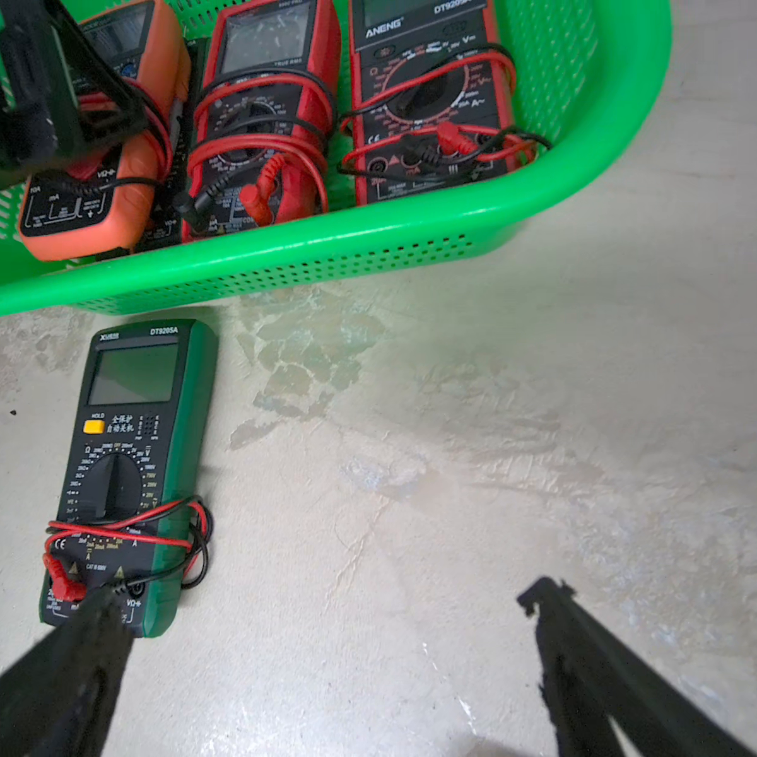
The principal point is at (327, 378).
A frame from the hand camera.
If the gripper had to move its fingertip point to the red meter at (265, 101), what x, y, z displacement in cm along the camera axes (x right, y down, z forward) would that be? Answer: (-3.6, -19.9, 15.0)
